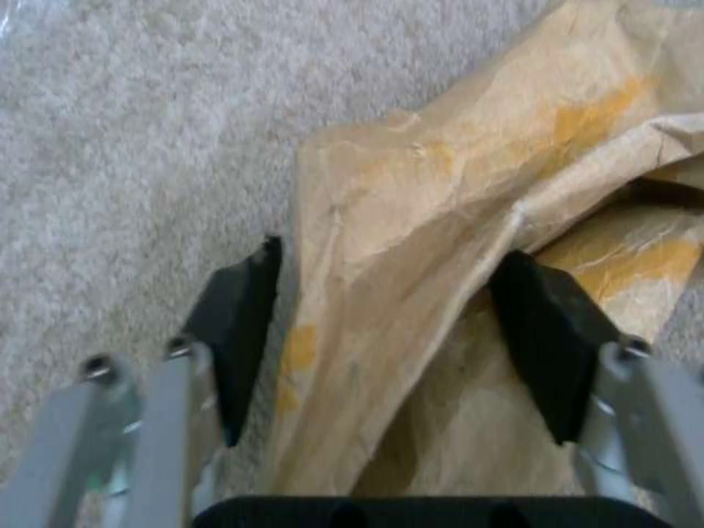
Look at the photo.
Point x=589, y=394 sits 8.7 cm from the camera.
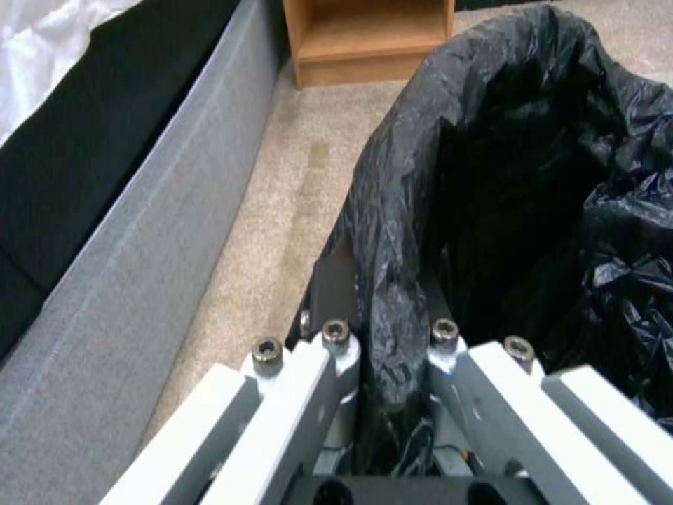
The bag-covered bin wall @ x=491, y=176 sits 16.2 cm from the camera.
